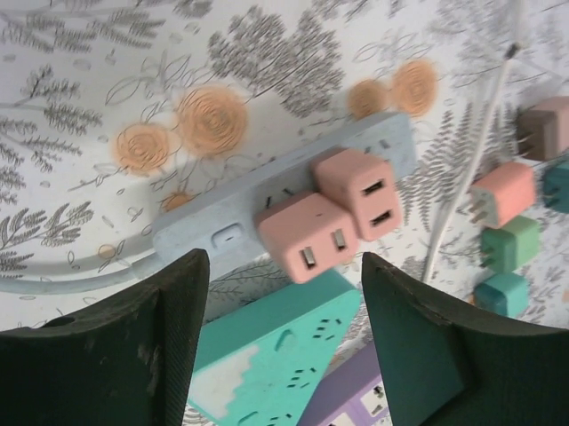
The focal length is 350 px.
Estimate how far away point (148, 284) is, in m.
0.103
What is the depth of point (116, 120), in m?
0.184
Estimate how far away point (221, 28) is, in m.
0.190
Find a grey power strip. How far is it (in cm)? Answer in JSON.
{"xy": [216, 224], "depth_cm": 19.5}
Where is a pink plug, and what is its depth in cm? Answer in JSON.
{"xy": [356, 179], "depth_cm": 16.5}
